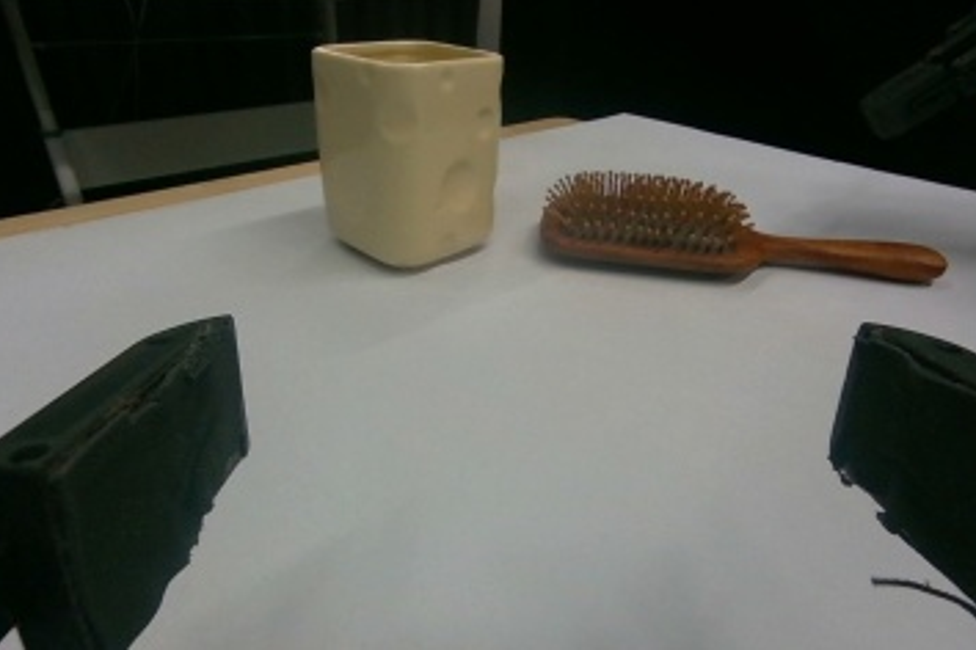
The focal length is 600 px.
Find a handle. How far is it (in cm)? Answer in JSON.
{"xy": [894, 260], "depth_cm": 35.0}
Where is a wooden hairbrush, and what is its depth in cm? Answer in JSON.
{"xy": [660, 221], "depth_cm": 34.2}
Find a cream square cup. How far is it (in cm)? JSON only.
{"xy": [406, 92], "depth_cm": 28.5}
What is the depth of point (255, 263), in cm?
34.5
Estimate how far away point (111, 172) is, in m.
1.57
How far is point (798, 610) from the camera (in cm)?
16.9
